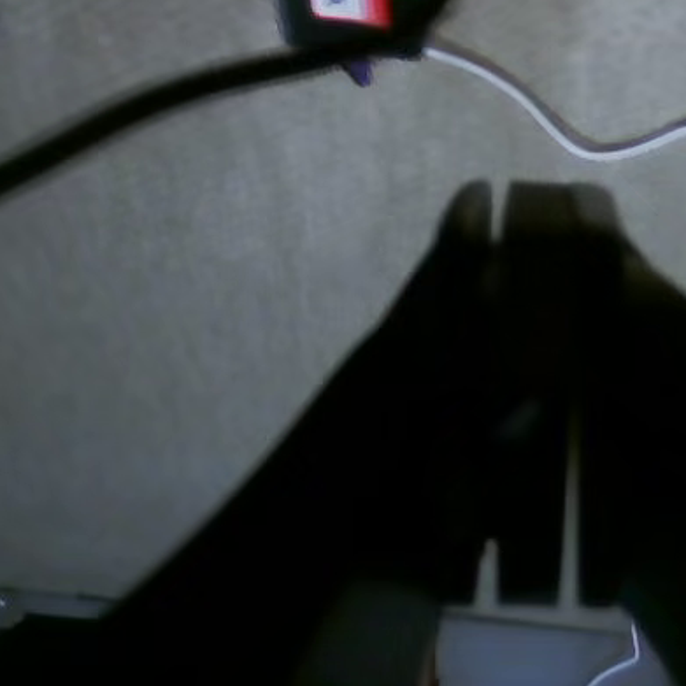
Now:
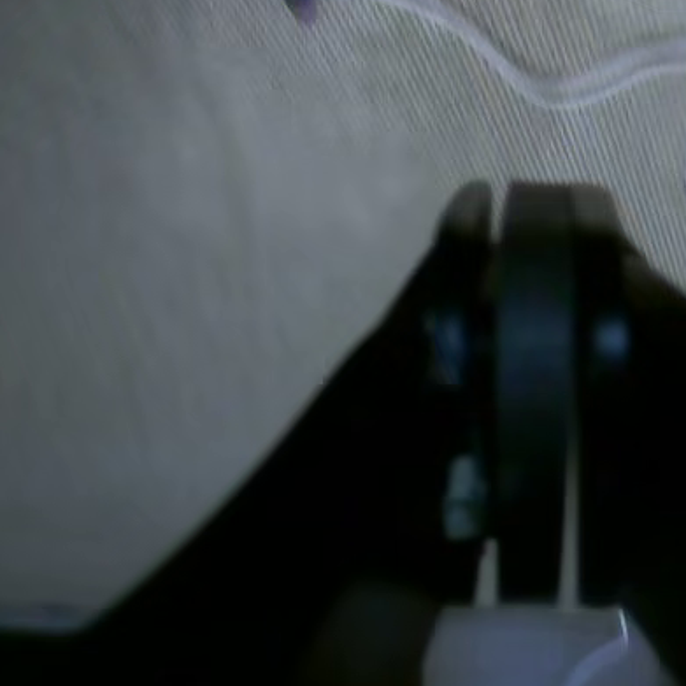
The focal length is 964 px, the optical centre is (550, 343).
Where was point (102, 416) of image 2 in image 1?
[143, 427]
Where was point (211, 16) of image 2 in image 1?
[271, 77]
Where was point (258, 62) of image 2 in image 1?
[314, 116]
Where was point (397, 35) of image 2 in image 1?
[449, 99]
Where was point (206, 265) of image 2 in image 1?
[251, 296]
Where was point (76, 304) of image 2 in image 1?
[124, 326]
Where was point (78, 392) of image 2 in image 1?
[120, 404]
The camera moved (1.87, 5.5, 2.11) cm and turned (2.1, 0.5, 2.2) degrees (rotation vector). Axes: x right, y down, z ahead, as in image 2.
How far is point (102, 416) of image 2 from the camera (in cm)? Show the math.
In image 1: (143, 427)
Lens distortion: small
Corrected for the turn = (143, 427) rotated by (-2.1, -0.5, -2.2) degrees = (136, 479)
Parallax in y = 479 - 416 = 63 px
Pixels from centre = 479 - 343 = 136 px
Depth = (focal length * move down - pixels from centre * move ahead) / parallax = (964 * 5.5 - 136 * 2.11) / 63 = (5302 - 286.96) / 63 = 5015.04 / 63 = 79.6 cm
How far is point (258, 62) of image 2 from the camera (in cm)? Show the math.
In image 1: (314, 116)
Lens distortion: small
Corrected for the turn = (314, 116) rotated by (-2.1, -0.5, -2.2) degrees = (299, 162)
Parallax in y = 162 - 62 = 100 px
Pixels from centre = 162 - 343 = -181 px
Depth = (focal length * move down - pixels from centre * move ahead) / parallax = (964 * 5.5 - (-181) * 2.11) / 100 = (5302 - (-381.91)) / 100 = 5683.91 / 100 = 56.8 cm
